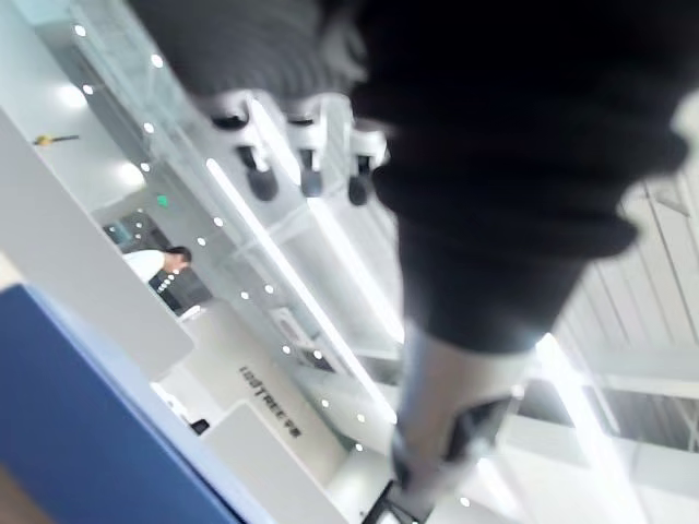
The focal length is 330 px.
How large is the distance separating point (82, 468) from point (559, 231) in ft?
0.443

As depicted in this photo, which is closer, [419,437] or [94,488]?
[419,437]

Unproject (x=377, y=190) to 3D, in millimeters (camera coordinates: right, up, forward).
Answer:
(4, 15, 64)

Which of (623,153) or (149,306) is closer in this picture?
(623,153)

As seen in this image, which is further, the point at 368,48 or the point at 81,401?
the point at 81,401

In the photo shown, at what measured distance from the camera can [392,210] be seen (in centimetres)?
6.2

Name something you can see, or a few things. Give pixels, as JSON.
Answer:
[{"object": "distant person", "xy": [165, 265]}]

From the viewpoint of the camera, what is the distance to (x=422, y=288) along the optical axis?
2.43 inches

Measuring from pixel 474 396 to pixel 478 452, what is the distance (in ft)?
0.049

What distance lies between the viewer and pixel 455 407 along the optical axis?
64mm

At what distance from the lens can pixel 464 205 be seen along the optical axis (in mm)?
53

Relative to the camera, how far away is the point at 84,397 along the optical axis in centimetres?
10.4

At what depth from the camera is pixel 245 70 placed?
65 mm

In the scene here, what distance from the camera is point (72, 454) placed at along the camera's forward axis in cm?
9.6

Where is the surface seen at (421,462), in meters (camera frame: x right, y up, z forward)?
(0.014, -0.042, 0.073)

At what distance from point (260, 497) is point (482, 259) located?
4.408 ft

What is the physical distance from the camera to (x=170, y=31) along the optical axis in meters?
0.061
